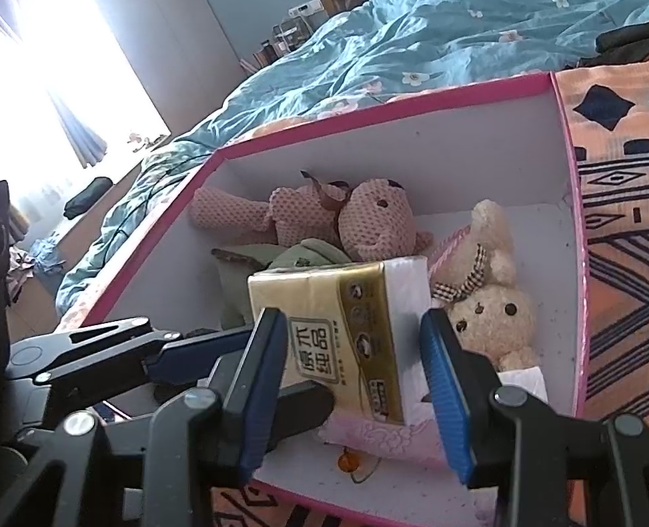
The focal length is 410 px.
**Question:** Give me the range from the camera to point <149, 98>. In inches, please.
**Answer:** Looks like 86.1 inches.

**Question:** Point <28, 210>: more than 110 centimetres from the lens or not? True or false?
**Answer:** True.

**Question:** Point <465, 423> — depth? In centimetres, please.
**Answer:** It's roughly 7.5 centimetres from the lens.

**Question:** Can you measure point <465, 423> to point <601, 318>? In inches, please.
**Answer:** 7.0 inches or so.

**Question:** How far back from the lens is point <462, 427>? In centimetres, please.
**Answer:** The depth is 7.5 centimetres.

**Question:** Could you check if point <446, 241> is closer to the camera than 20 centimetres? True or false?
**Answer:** False.

